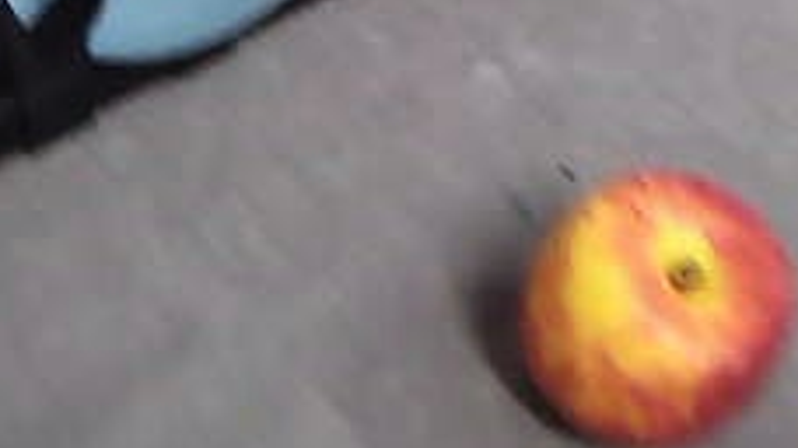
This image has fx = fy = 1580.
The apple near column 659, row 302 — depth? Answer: Approx. 41.8 centimeters
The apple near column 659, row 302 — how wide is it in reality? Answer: Approx. 7.7 centimeters
